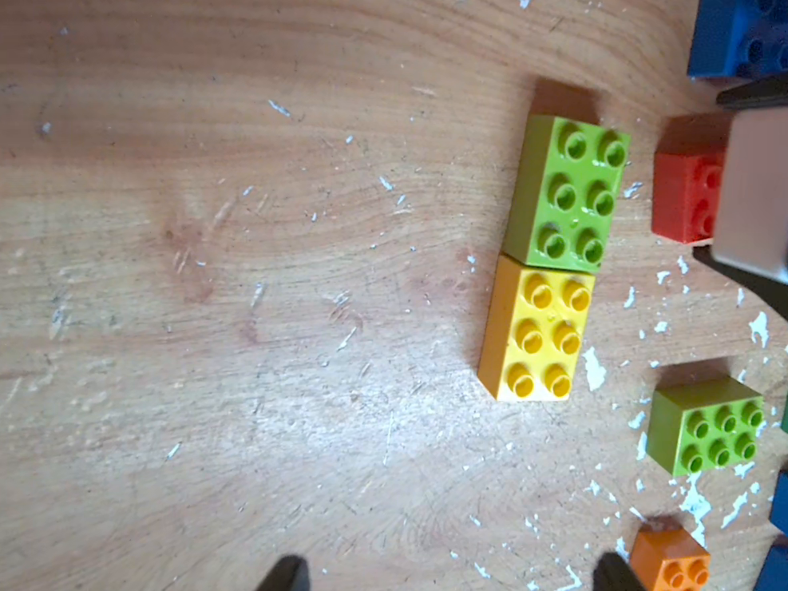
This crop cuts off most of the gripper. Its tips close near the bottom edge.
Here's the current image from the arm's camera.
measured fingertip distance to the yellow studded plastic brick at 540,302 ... 0.11 m
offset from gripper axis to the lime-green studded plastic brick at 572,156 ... right: 0.04 m; up: 0.04 m
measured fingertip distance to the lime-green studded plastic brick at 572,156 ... 0.13 m
